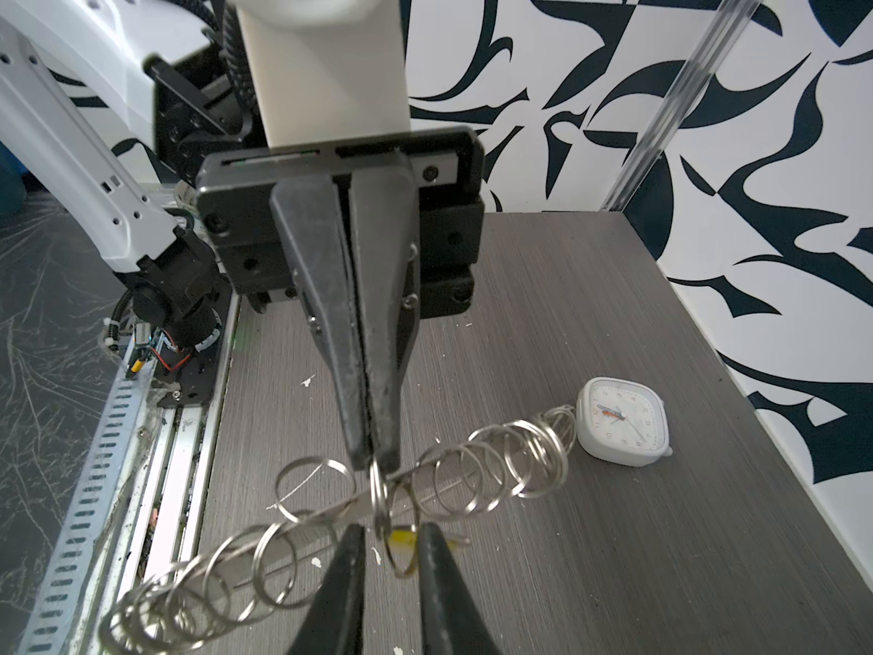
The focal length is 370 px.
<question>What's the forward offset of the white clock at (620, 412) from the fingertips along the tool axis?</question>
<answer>292mm.</answer>
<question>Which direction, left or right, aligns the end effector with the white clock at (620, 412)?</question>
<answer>Right.</answer>
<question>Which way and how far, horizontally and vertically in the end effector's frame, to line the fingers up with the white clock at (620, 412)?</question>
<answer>280mm to the right and 197mm down.</answer>
